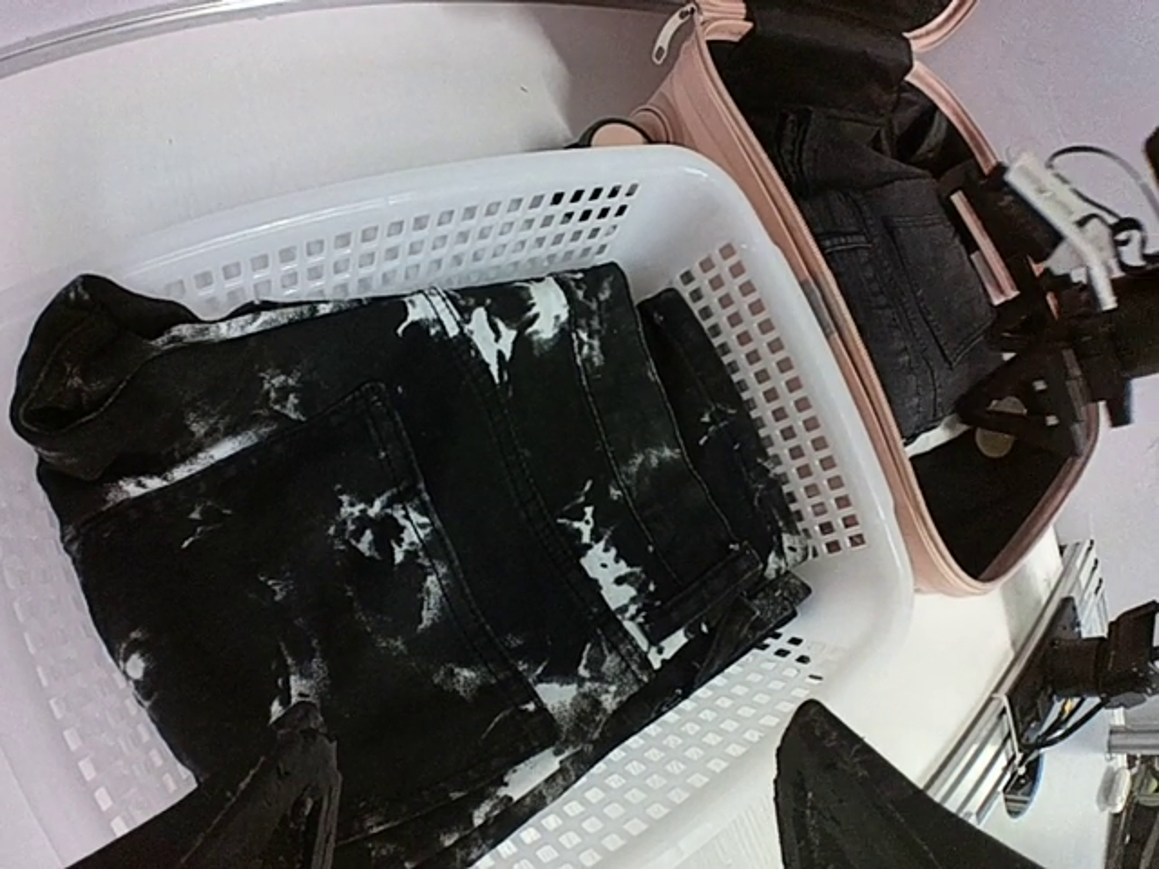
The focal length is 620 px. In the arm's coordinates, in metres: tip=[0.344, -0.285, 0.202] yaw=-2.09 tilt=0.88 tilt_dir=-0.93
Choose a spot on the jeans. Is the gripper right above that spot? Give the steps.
Jeans: at (408, 515)
Where the gripper would land: (402, 680)
Offset right in the image ≈ -0.002 m
Offset up in the image ≈ 0.061 m
Image right, in the arm's axes = (cos(yaw), sin(yaw)) = (cos(-2.09), sin(-2.09)) = (-0.496, -0.868)
Image up, in the arm's axes = (-sin(yaw), cos(yaw)) = (0.868, -0.496)
Move = offset right × image right + offset up × image up = -0.002 × (-0.496, -0.868) + 0.061 × (0.868, -0.496) = (0.054, -0.029) m
New position = tip + move = (0.344, -0.285) + (0.054, -0.029) = (0.398, -0.314) m
Distance to move = √(0.054² + (-0.029)²) = 0.061 m
Lined up (within 0.02 m)? 0.061 ≥ 0.02, so no
